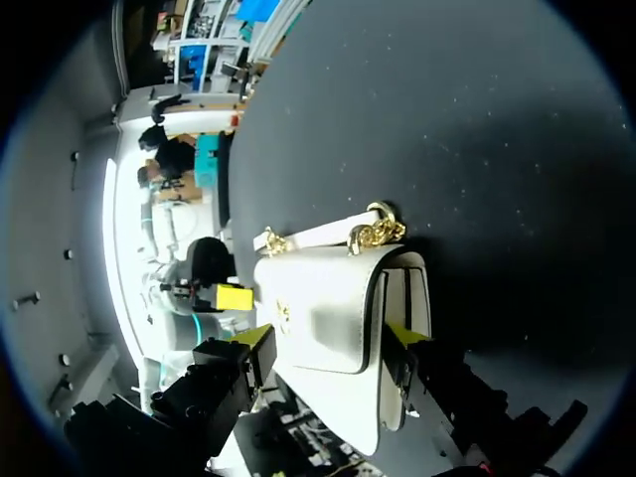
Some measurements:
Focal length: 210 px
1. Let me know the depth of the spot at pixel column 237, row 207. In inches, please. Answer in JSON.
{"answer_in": 22.7}
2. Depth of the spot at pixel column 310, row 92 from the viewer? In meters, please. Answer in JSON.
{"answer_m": 0.182}
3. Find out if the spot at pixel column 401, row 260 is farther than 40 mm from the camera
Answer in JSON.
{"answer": true}
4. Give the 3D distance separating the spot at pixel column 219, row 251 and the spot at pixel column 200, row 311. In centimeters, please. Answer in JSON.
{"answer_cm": 10.1}
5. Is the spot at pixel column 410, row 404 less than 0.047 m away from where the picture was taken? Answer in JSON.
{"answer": false}
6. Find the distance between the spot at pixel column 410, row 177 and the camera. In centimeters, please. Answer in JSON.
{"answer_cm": 10.8}
